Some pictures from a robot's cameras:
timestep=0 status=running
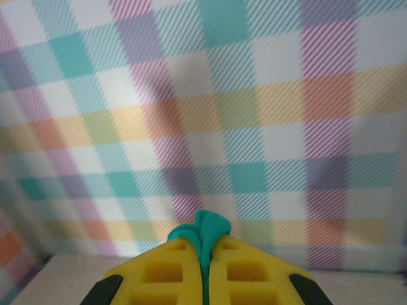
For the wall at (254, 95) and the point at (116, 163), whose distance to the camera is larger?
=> The point at (116, 163).
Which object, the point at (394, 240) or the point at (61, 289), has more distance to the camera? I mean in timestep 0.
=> The point at (61, 289).
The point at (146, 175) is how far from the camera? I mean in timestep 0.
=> 26.5 in.
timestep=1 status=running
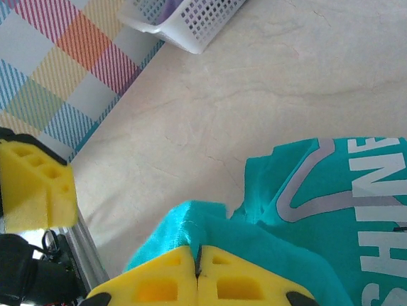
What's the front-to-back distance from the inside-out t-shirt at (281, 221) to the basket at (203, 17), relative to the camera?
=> 10.0 in.
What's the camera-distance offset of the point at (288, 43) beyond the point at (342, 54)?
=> 2.5 in.
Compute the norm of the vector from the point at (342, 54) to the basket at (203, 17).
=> 9.4 in.
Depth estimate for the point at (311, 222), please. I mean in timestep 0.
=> 24.6 in.
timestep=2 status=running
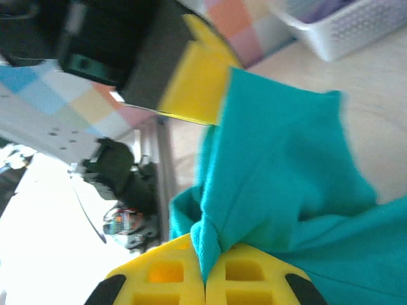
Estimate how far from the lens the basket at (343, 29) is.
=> 17.1 in.
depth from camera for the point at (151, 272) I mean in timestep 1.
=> 2.8 in.
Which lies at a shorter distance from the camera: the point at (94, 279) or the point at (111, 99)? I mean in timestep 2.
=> The point at (94, 279).
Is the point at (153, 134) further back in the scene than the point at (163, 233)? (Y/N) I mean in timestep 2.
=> Y.
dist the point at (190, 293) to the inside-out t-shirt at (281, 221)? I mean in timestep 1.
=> 6.9 in.
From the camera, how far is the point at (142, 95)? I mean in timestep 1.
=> 23.1 in.
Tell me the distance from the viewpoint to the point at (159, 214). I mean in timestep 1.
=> 15.7 in.
